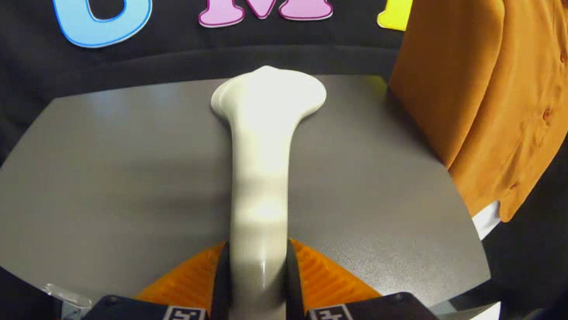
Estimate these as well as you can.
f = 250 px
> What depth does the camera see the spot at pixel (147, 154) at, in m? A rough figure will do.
It's roughly 0.23 m from the lens.
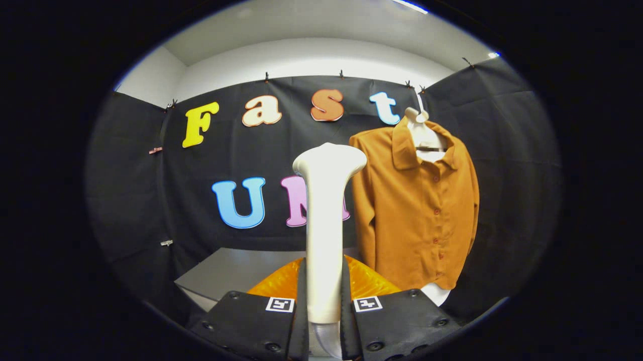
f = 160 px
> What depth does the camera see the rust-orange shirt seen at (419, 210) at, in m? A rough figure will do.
It's roughly 0.36 m from the lens.
